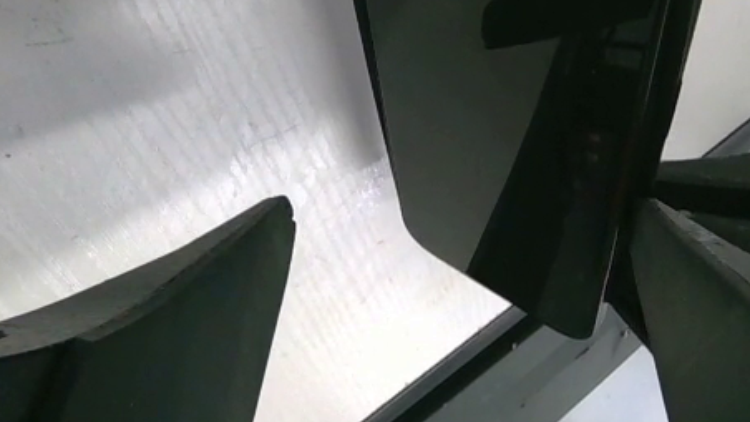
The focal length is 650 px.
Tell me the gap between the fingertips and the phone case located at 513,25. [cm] 4.6
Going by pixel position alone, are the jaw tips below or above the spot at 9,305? above
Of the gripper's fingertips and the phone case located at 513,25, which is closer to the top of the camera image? the phone case located at 513,25
